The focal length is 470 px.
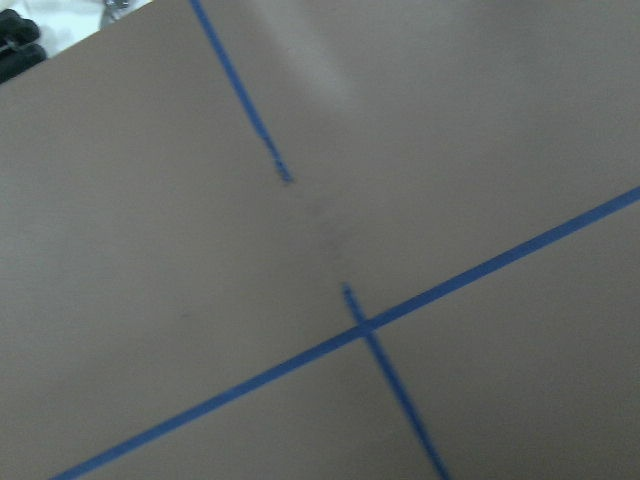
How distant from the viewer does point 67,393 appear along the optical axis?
433 millimetres

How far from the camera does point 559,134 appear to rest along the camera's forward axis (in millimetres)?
393

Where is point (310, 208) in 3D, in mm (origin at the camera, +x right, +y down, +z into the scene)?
(-9, -31, 421)

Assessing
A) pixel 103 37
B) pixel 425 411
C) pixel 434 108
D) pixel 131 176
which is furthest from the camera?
pixel 103 37

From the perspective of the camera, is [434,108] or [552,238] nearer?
[552,238]

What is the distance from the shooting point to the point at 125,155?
46.5 cm

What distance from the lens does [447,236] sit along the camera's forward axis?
395mm

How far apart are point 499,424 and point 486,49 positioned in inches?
12.61

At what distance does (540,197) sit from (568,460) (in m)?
0.21

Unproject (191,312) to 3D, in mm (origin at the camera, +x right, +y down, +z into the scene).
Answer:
(-118, 64, 425)

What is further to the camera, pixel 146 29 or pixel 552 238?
pixel 146 29

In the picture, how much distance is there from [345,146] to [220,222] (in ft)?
0.45

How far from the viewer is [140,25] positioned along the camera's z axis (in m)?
0.49

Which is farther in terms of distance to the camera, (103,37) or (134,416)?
(103,37)

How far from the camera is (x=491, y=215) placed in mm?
391

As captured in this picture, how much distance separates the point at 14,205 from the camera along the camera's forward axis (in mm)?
479

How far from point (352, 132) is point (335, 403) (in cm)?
23.9

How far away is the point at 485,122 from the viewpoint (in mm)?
406

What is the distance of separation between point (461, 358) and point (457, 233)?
0.10 metres

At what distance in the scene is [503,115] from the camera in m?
0.40

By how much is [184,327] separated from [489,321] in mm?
265

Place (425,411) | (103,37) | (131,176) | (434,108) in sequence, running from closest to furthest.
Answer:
(425,411) → (434,108) → (131,176) → (103,37)

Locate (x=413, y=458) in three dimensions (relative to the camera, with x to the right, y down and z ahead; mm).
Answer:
(74, 172, 370)
